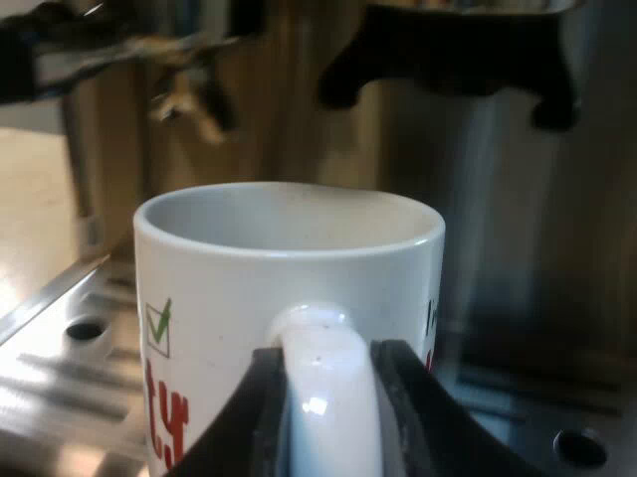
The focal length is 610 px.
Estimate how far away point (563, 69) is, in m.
0.194
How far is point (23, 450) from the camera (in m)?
0.225
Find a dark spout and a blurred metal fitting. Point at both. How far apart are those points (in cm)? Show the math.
Dark spout: pixel (448, 60), depth ~ 20.4 cm
Blurred metal fitting: pixel (189, 89), depth ~ 22.2 cm
Gap in the image plane ~ 9.0 cm
Depth gap = 22.2 - 20.4 = 1.8 cm
Distance = sqrt(gap in the image plane**2 + depth gap**2) = sqrt(9.0**2 + 1.8**2) = 9.2 cm
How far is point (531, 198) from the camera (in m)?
0.255
